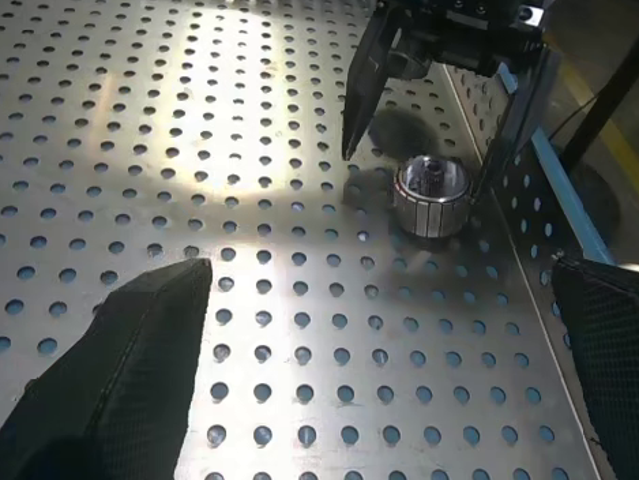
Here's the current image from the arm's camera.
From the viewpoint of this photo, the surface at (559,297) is 9.8 centimetres away.
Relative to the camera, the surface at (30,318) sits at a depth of 19.1 centimetres.
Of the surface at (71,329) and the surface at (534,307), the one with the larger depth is the surface at (534,307).
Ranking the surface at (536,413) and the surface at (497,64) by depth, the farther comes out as the surface at (497,64).
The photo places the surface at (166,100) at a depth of 28.2 centimetres.
